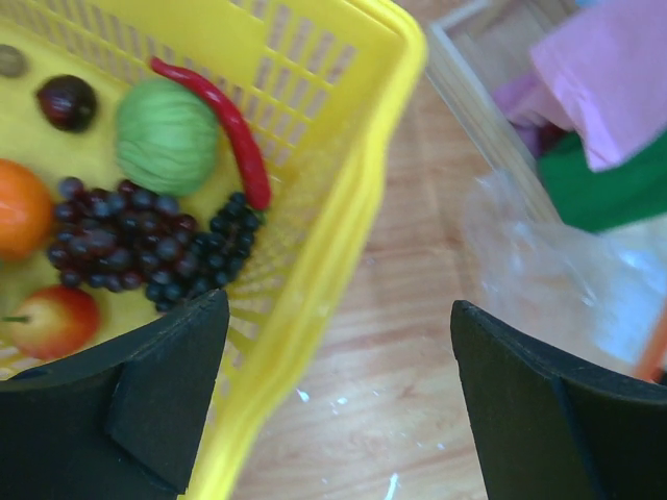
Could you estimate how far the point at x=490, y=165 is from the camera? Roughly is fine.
528 mm
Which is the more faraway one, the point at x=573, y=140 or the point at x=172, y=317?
the point at x=573, y=140
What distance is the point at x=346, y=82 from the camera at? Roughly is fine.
283 mm
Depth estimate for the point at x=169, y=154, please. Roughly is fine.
321 mm
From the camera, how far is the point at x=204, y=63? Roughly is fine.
330 mm
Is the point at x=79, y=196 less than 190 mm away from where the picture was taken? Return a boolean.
false
